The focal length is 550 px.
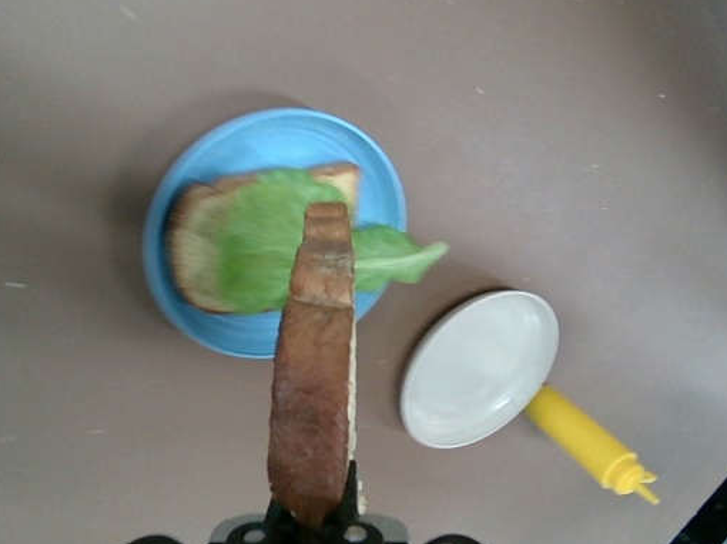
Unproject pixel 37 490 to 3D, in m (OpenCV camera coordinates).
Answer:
(-0.266, 0.179, 0.439)

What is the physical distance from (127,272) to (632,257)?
0.565 m

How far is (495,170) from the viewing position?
512mm

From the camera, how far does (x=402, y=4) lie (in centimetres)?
40.2

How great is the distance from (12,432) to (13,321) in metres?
0.097

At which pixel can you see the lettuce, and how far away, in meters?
(270,241), 0.396 meters

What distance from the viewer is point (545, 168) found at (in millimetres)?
539

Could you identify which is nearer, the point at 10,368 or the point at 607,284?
the point at 10,368

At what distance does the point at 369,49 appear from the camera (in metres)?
0.406

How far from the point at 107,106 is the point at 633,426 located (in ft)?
2.852

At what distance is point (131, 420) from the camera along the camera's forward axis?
45.1cm

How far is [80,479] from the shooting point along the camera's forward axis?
45.3 cm

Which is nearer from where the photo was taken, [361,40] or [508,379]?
[361,40]

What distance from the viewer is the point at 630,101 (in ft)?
1.813

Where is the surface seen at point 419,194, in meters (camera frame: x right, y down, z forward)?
(0.049, -0.068, 0.485)

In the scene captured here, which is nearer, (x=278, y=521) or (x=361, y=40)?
(x=278, y=521)

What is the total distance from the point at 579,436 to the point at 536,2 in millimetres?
459

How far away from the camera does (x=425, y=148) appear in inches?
18.37
